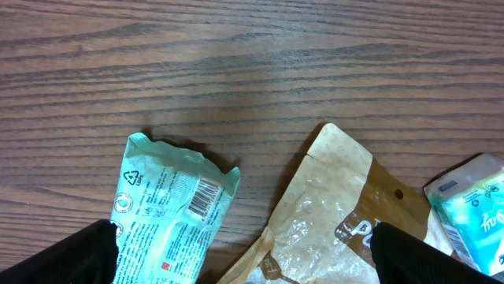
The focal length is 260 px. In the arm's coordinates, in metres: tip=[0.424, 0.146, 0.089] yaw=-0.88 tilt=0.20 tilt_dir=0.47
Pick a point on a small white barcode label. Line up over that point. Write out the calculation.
Small white barcode label: at (209, 188)
Where the gripper would land: (244, 159)
Gap right in the picture: about -0.023 m
Gap up in the picture: about -0.014 m
Picture right, in the arm's axes = (cos(yaw), sin(yaw)) = (cos(-0.88), sin(-0.88)) = (0.637, -0.771)
Picture up, in the arm's axes = (-sin(yaw), cos(yaw)) = (0.771, 0.637)
Move = gap right * picture right + gap up * picture up = -0.023 * (0.637, -0.771) + (-0.014) * (0.771, 0.637) = (-0.025, 0.009) m
Target = tip + move = (0.424, 0.146) + (-0.025, 0.009) = (0.399, 0.155) m
Length of the move = sqrt((-0.025)^2 + 0.009^2) = 0.027 m
Already lined up (within 0.02 m)? 0.027 >= 0.02, so no
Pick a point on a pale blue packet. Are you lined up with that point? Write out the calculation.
Pale blue packet: at (465, 193)
Where the gripper would land: (244, 159)
Gap right in the picture: about 0.146 m
Gap up in the picture: about -0.016 m
Picture right, in the arm's axes = (cos(yaw), sin(yaw)) = (cos(-0.88), sin(-0.88)) = (0.637, -0.771)
Picture up, in the arm's axes = (-sin(yaw), cos(yaw)) = (0.771, 0.637)
Move = gap right * picture right + gap up * picture up = 0.146 * (0.637, -0.771) + (-0.016) * (0.771, 0.637) = (0.081, -0.123) m
Target = tip + move = (0.424, 0.146) + (0.081, -0.123) = (0.505, 0.023) m
Length of the move = sqrt(0.081^2 + (-0.123)^2) = 0.147 m
Lined up (within 0.02 m)? 0.147 >= 0.02, so no
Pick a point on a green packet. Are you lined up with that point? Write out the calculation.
Green packet: at (176, 190)
Where the gripper would land: (244, 159)
Gap right in the picture: about -0.044 m
Gap up in the picture: about -0.014 m
Picture right, in the arm's axes = (cos(yaw), sin(yaw)) = (cos(-0.88), sin(-0.88)) = (0.637, -0.771)
Picture up, in the arm's axes = (-sin(yaw), cos(yaw)) = (0.771, 0.637)
Move = gap right * picture right + gap up * picture up = -0.044 * (0.637, -0.771) + (-0.014) * (0.771, 0.637) = (-0.039, 0.025) m
Target = tip + move = (0.424, 0.146) + (-0.039, 0.025) = (0.385, 0.171) m
Length of the move = sqrt((-0.039)^2 + 0.025^2) = 0.046 m
Lined up (within 0.02 m)? 0.046 >= 0.02, so no
